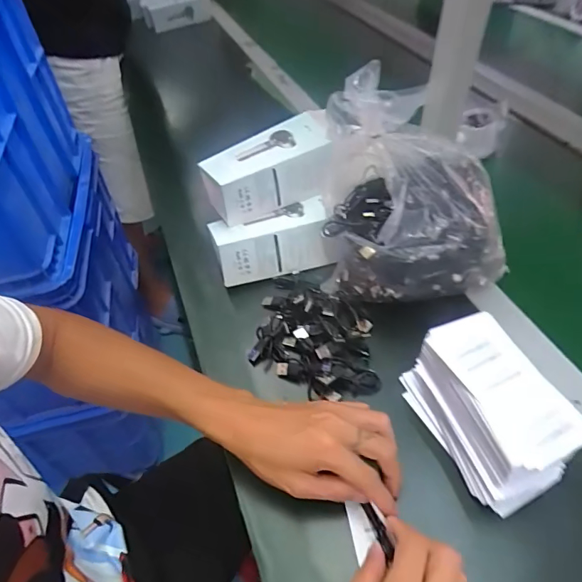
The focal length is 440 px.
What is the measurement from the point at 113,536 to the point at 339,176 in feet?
1.455

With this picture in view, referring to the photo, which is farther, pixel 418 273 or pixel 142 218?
pixel 142 218

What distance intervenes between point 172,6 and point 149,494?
4.184ft

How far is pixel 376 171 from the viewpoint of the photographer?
45.6cm

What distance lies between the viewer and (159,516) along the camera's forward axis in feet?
1.750

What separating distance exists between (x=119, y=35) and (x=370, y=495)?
123.7 cm

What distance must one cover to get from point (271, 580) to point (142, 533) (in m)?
0.243

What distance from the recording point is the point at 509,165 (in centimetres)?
71.1

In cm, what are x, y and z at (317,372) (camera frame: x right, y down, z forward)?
(2.6, 7.9, 42.7)

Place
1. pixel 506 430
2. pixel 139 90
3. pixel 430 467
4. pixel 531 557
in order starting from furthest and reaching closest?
pixel 139 90 → pixel 430 467 → pixel 531 557 → pixel 506 430

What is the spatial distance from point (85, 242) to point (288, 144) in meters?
0.432

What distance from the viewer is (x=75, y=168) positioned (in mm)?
846

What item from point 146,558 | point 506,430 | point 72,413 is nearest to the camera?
point 506,430

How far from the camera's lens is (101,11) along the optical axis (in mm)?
1100

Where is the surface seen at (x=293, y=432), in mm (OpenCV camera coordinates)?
(2, 108, 337)

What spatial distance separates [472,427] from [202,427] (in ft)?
0.705

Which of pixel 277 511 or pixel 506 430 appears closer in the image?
pixel 506 430

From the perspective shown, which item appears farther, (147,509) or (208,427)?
(147,509)

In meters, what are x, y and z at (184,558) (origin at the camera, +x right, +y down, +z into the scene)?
(-0.123, 0.309, 0.508)

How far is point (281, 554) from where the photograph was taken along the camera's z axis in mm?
359

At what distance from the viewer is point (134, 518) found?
52.6 cm

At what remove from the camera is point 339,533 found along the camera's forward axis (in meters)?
0.371

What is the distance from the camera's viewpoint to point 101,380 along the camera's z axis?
0.397 meters
